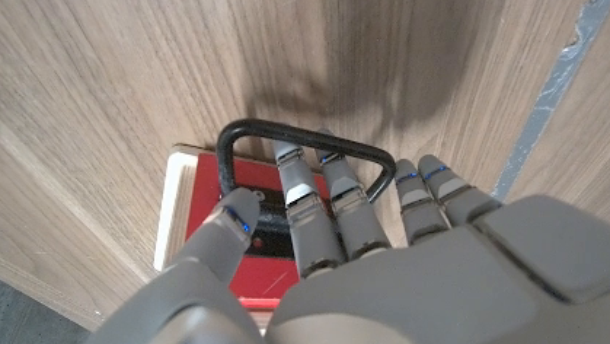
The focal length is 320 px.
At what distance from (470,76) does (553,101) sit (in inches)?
3.09

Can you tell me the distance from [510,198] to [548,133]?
0.082 meters

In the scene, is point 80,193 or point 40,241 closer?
point 80,193

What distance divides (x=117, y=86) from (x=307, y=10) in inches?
4.43

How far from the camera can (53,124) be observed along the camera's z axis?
0.672 ft

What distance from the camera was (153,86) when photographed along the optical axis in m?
0.192

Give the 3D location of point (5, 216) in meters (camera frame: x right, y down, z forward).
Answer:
(-0.217, 0.030, 0.258)

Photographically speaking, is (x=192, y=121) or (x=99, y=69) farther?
(x=192, y=121)

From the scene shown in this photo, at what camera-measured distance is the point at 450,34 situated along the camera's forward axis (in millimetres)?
182

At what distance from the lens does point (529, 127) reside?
24.1 cm

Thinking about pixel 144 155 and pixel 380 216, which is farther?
pixel 380 216

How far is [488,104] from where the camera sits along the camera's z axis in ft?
0.724

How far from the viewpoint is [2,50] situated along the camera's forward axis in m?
0.172

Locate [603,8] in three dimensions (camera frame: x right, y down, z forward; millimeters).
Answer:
(177, -89, 177)

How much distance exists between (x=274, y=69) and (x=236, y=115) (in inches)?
1.56

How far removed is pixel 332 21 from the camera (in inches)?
6.78

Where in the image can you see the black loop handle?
[306, 143]

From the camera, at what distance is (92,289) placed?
347 millimetres
